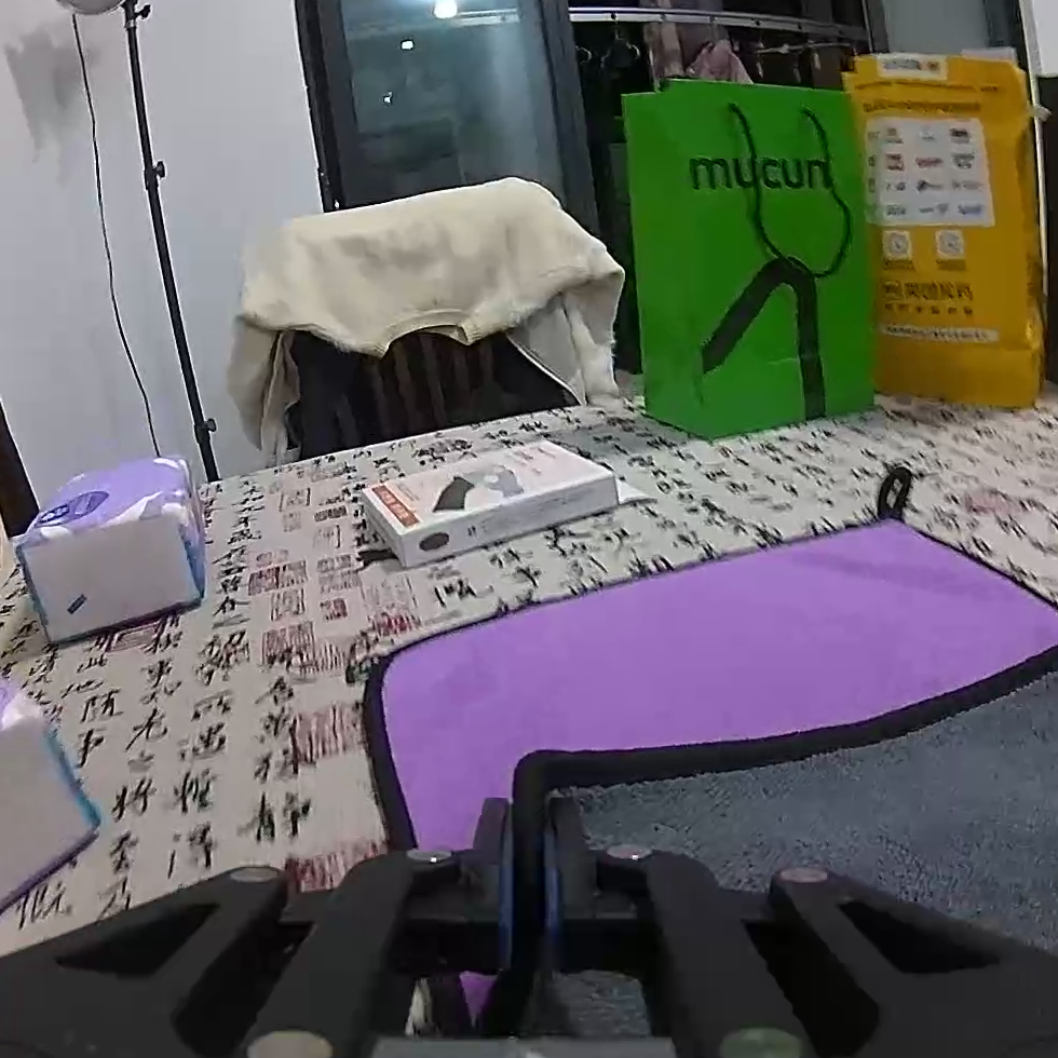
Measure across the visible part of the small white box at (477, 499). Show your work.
True span: about 13.6 cm
Edges: (377, 529), (599, 464)
Apparent span = sqrt((599 - 377)^2 + (529 - 464)^2) = 231 px
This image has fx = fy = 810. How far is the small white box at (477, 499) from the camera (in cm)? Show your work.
Depth = focal length * true span / apparent span = 810 * 13.6 / 231 = 47.7 cm
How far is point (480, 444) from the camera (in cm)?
63.6
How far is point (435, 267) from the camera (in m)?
1.263
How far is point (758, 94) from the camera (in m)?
0.478
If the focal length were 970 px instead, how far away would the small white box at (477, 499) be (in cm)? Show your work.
Depth = focal length * true span / apparent span = 970 * 13.6 / 231 = 57.1 cm
